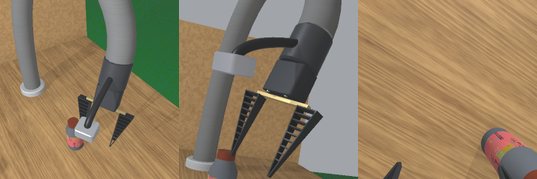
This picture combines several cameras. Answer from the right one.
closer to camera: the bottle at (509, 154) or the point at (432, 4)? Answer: The bottle at (509, 154).
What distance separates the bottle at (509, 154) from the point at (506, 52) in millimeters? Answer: 131 millimeters.
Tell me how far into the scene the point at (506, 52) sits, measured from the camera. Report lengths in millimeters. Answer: 214 millimeters.
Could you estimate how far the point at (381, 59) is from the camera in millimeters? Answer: 198 millimeters.
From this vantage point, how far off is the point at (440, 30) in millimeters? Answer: 203 millimeters.
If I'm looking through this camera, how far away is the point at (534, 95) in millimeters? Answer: 225 millimeters.
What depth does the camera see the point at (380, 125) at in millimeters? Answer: 206 millimeters.
